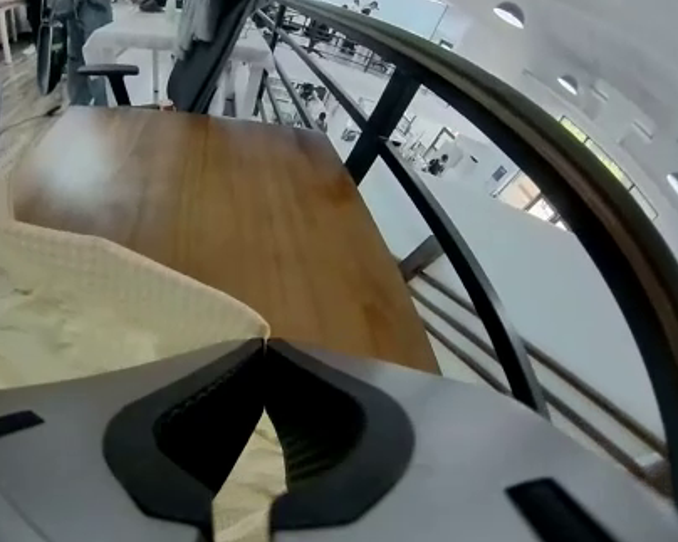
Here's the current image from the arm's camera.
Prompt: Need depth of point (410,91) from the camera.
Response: 18.1 in.

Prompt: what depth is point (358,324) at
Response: 12.9 in.

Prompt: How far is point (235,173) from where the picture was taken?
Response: 14.3 in.

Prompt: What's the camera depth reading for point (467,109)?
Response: 13.6 in.

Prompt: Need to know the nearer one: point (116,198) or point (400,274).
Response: Point (116,198).

